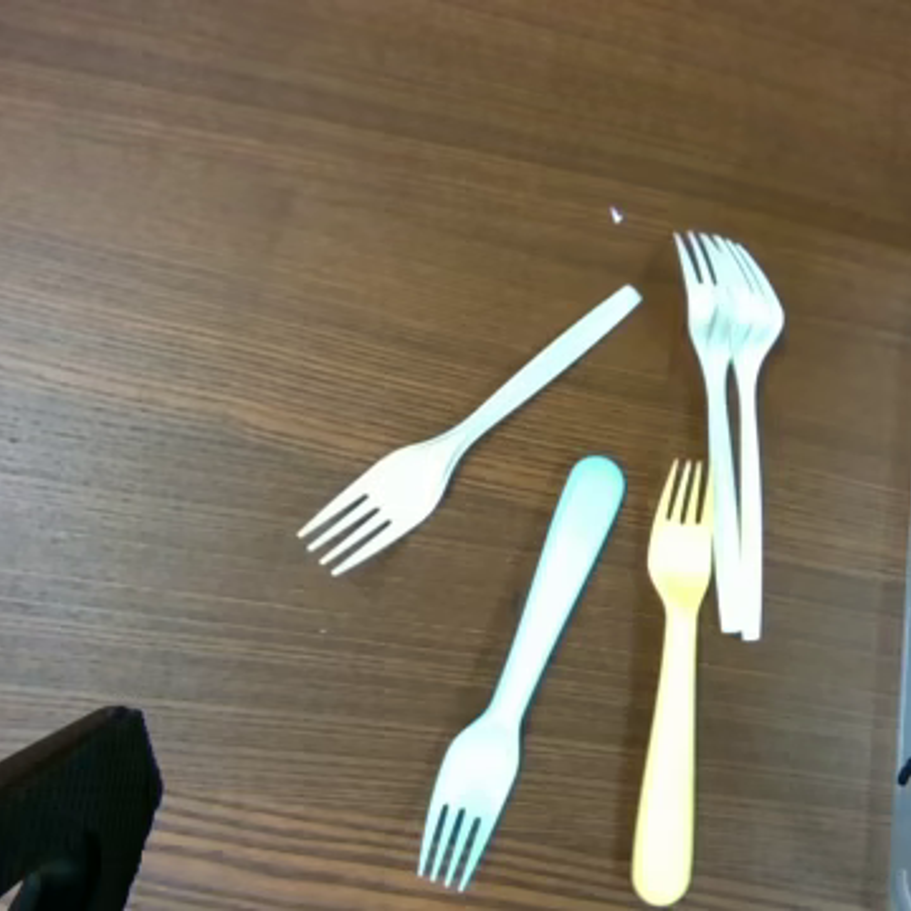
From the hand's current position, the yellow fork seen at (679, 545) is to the right.
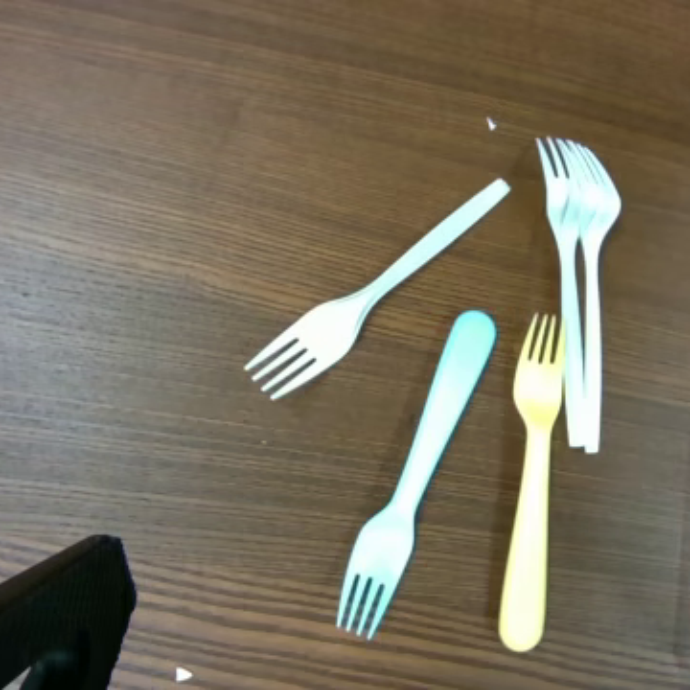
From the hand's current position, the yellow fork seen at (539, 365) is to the right.
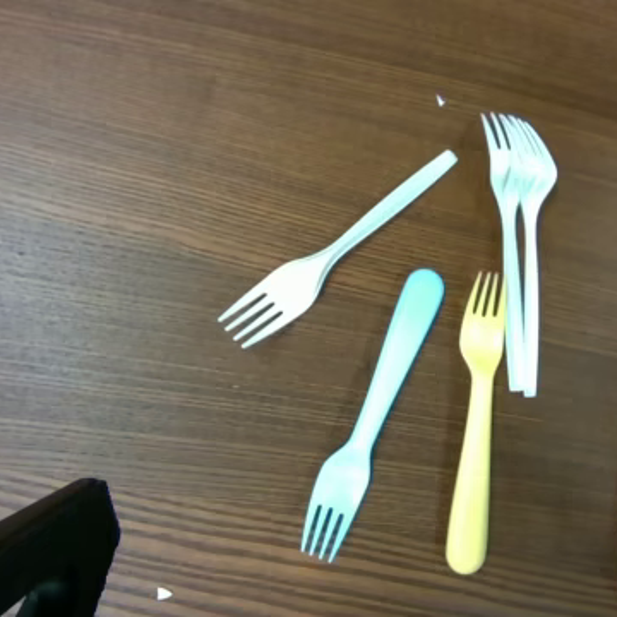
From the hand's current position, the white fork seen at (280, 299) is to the left.
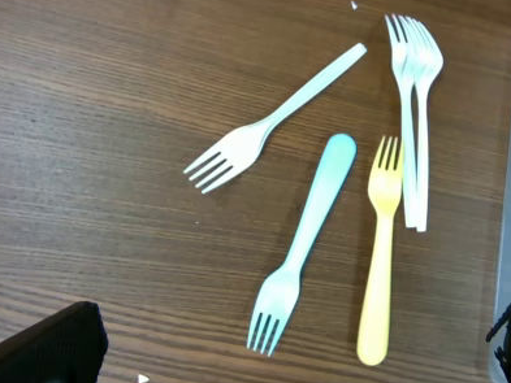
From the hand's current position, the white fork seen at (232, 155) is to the left.
